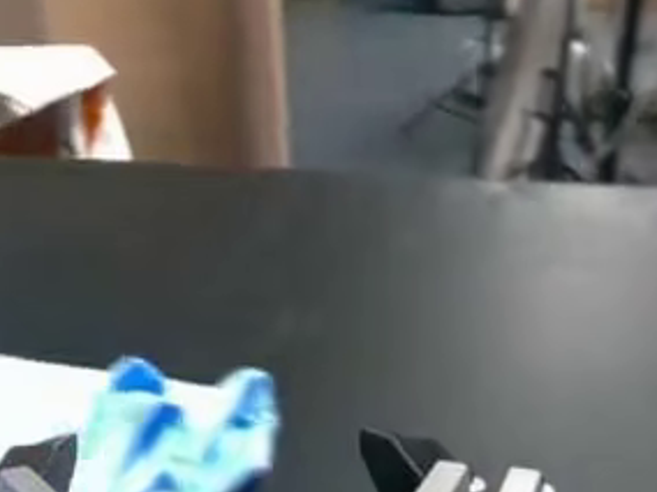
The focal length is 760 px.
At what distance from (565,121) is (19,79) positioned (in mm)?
1684

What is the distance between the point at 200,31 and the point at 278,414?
175.9 centimetres

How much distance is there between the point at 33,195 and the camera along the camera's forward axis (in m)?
0.613

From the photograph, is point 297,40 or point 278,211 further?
point 297,40

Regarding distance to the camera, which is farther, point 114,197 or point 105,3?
point 105,3

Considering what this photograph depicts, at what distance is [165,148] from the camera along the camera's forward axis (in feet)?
6.750

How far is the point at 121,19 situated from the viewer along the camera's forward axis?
1.881 meters

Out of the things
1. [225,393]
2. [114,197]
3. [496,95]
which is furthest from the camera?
[496,95]

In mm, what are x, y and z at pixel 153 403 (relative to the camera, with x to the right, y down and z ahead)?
(-71, 64, 299)

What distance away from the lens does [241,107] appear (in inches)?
82.21

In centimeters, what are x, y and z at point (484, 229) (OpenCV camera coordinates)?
(10.0, -1.0, 53.5)

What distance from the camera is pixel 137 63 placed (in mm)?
1941

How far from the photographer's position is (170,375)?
38.3cm

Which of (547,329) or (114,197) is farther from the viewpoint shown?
(114,197)

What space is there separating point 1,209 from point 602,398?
45.6 cm

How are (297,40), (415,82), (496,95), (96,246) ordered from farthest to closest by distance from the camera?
(297,40)
(415,82)
(496,95)
(96,246)

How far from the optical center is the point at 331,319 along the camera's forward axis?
0.434m

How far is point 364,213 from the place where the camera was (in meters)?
0.563

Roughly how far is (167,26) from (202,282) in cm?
160.8

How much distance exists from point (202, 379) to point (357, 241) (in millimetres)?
179

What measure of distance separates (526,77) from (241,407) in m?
2.299

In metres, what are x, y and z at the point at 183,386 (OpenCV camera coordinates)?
(-0.068, 0.066, 0.351)

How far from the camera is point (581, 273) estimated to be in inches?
18.90
